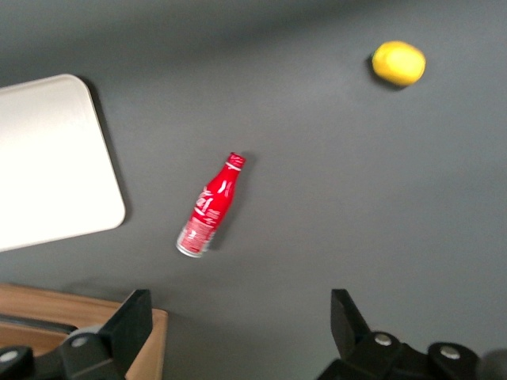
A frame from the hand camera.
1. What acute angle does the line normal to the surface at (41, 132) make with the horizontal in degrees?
89
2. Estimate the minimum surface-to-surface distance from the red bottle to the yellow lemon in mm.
241
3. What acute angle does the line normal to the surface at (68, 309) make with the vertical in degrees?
81
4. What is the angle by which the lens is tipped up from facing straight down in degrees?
11
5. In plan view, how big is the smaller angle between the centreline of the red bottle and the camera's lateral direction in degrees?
62
